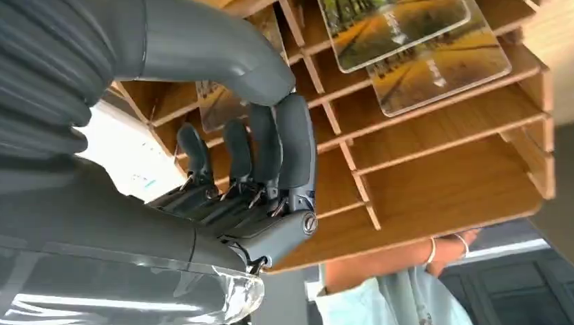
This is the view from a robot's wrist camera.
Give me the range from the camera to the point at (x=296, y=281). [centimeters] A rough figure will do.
112 centimeters
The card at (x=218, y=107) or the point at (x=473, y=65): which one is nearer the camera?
the point at (x=473, y=65)
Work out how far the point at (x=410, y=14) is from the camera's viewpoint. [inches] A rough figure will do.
5 inches
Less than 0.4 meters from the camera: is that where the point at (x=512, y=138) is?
yes
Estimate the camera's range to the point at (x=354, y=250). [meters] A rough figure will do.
0.21 meters
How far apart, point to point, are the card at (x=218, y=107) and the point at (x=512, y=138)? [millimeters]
188 millimeters
